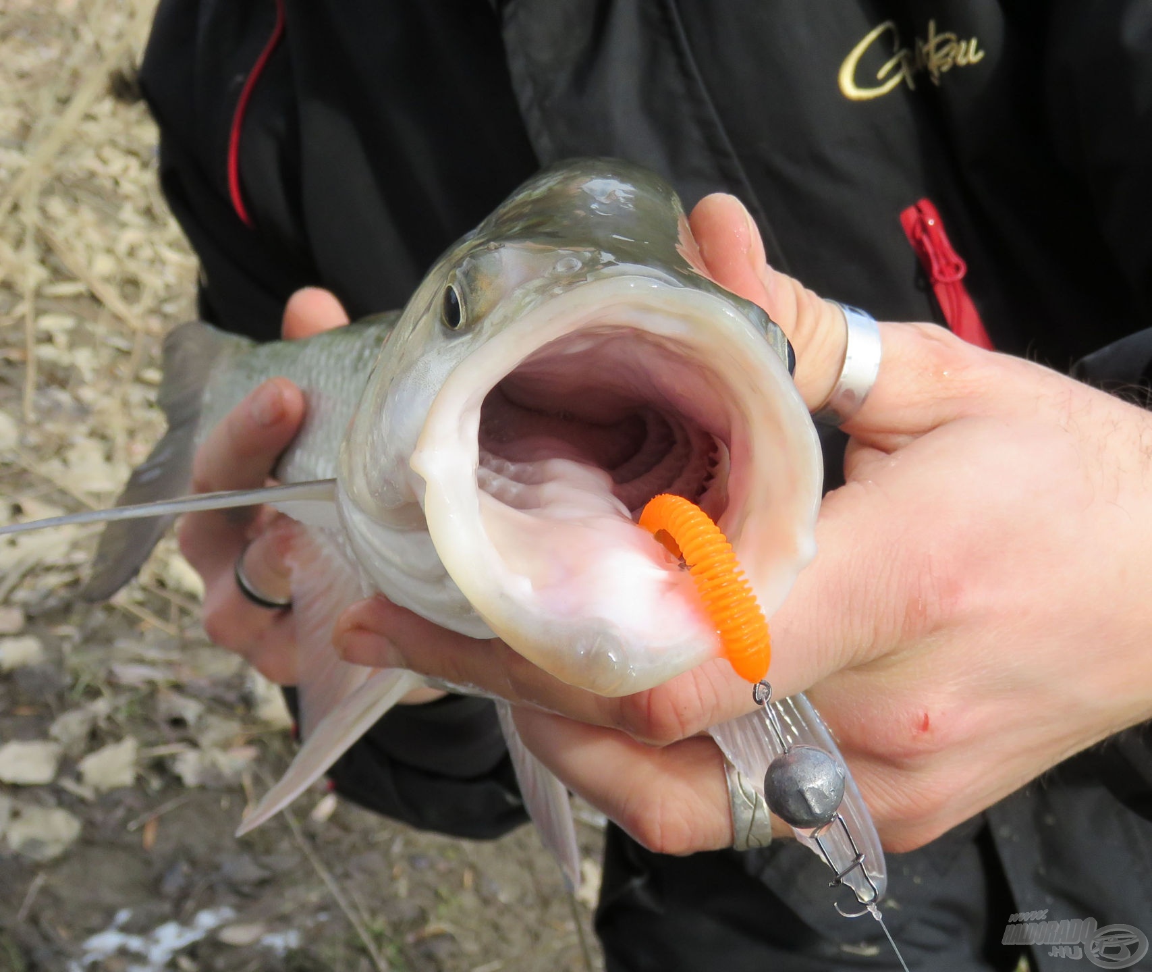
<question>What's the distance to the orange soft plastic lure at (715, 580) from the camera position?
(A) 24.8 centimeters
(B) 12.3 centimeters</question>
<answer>(A)</answer>
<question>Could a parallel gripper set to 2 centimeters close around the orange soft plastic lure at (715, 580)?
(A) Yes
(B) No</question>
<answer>(A)</answer>
